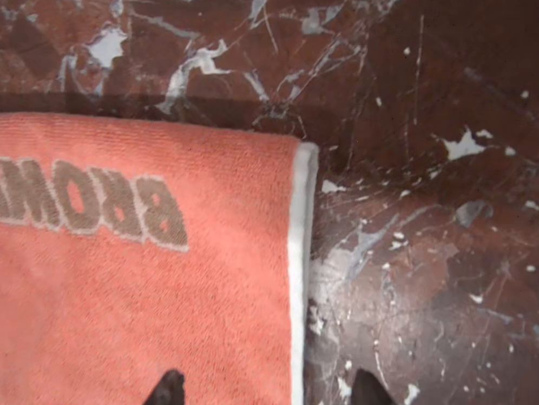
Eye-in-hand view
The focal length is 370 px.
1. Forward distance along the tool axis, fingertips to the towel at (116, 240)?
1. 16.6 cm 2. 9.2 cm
2. 9.2 cm
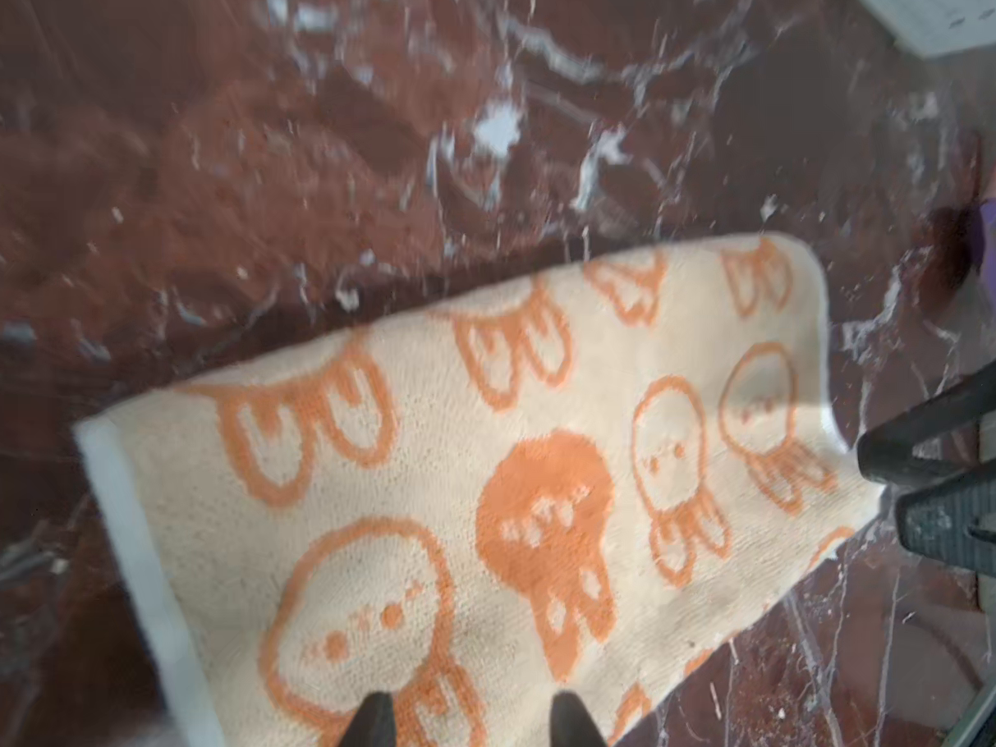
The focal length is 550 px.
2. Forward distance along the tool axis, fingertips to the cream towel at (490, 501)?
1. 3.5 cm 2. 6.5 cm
2. 6.5 cm
